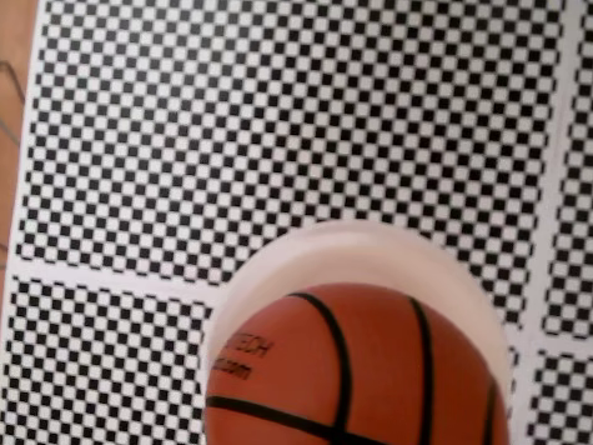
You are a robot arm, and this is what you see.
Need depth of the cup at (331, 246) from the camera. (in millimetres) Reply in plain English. Approximately 135 mm.
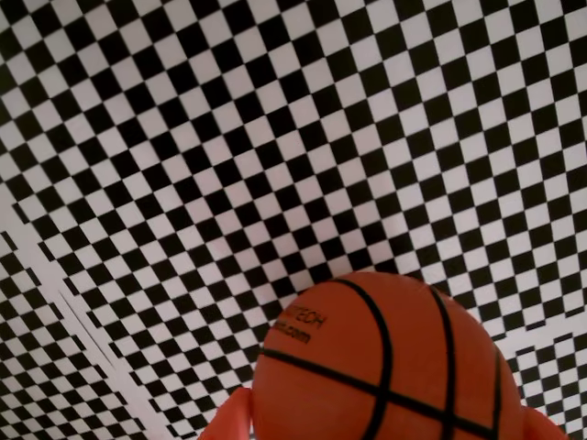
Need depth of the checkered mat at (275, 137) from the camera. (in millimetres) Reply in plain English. Approximately 89 mm.
